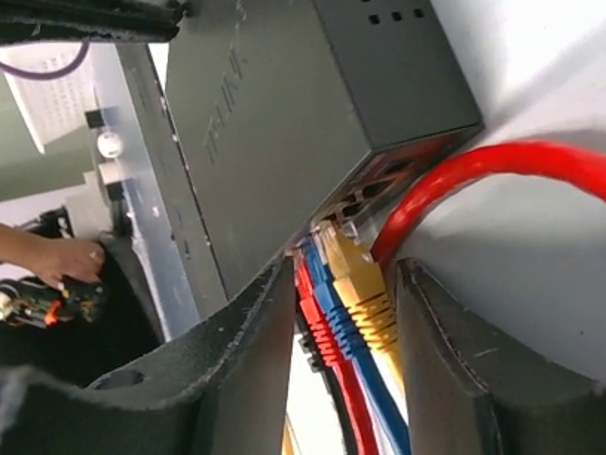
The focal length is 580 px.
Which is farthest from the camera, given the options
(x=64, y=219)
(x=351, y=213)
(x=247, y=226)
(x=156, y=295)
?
(x=64, y=219)

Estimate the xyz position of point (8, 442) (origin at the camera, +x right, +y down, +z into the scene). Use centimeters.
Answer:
(-1.6, 1.2, 3.4)

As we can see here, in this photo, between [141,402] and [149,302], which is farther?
[149,302]

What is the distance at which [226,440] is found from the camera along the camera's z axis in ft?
0.218

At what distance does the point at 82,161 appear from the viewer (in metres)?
2.107

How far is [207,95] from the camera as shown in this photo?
0.635ft

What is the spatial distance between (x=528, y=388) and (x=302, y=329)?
0.446ft

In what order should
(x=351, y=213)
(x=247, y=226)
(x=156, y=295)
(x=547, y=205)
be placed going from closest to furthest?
(x=547, y=205) < (x=351, y=213) < (x=247, y=226) < (x=156, y=295)

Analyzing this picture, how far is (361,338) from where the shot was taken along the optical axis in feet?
0.509

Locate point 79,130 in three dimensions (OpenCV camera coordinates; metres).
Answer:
(-0.372, -0.164, 0.994)

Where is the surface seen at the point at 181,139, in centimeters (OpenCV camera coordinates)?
(-5.1, -3.7, 24.8)

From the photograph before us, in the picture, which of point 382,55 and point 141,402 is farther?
point 382,55

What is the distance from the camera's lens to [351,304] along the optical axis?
0.492 ft

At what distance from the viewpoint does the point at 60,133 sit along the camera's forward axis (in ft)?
3.175

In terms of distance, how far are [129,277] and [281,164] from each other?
36.37 inches

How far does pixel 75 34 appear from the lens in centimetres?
17.2

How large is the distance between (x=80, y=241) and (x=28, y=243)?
8.5 centimetres

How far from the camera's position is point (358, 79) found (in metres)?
0.102

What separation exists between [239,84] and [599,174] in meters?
0.105

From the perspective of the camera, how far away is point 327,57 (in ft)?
0.344

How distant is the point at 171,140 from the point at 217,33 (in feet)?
0.871

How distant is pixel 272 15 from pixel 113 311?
972mm

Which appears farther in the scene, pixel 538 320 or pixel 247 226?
pixel 247 226
